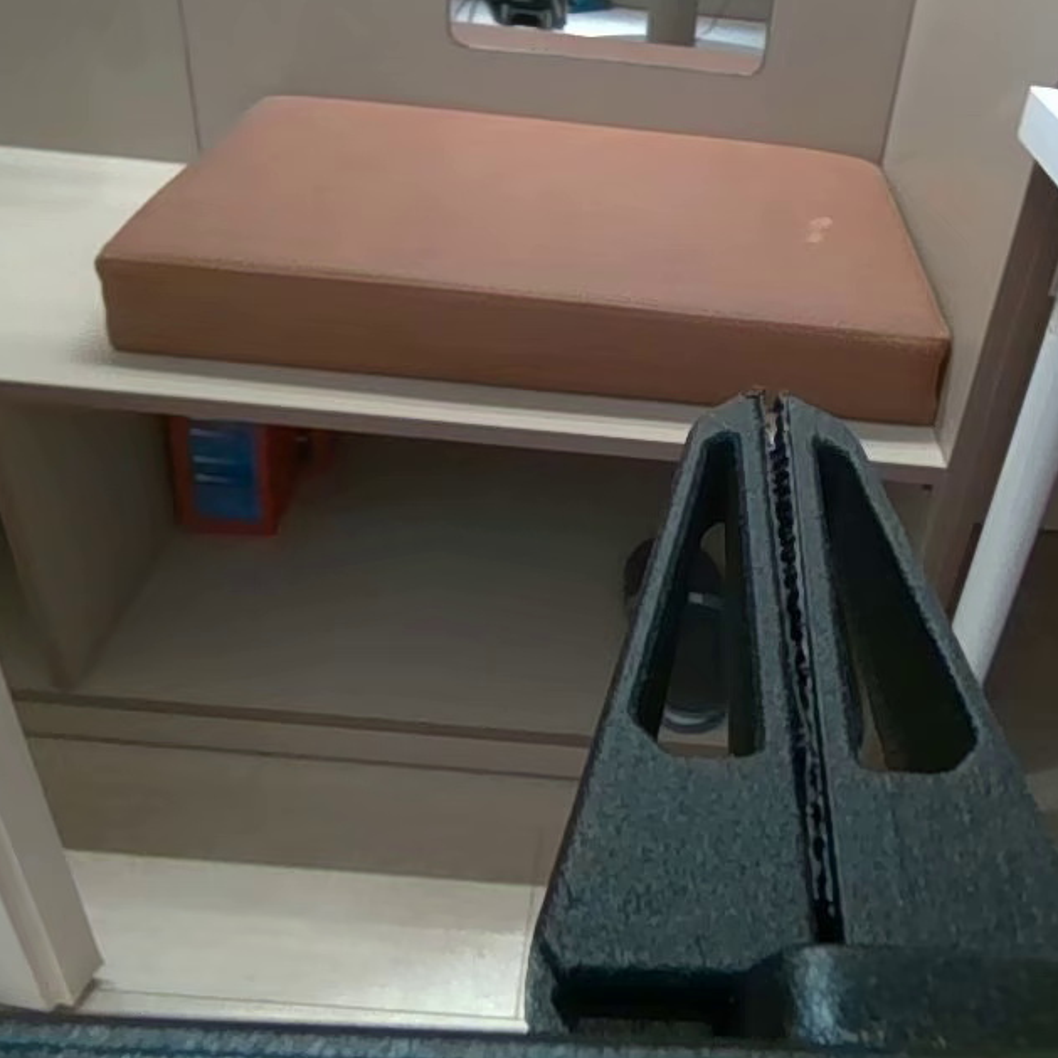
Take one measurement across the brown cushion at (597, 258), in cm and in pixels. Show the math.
Physical size: about 66.3 cm
Endpoints: (134, 216), (933, 290)
Size in the image = sqrt((933 - 134)^2 + (290 - 216)^2) = 802 px
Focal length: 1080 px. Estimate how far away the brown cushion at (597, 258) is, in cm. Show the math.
Depth = focal length * physical size / size in the image = 1080 * 66.3 / 802 = 89.3 cm
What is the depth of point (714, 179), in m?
1.074
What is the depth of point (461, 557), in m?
1.226
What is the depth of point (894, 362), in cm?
86.8
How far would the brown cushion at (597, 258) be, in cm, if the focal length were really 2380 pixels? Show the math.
Depth = focal length * physical size / size in the image = 2380 * 66.3 / 802 = 196.8 cm
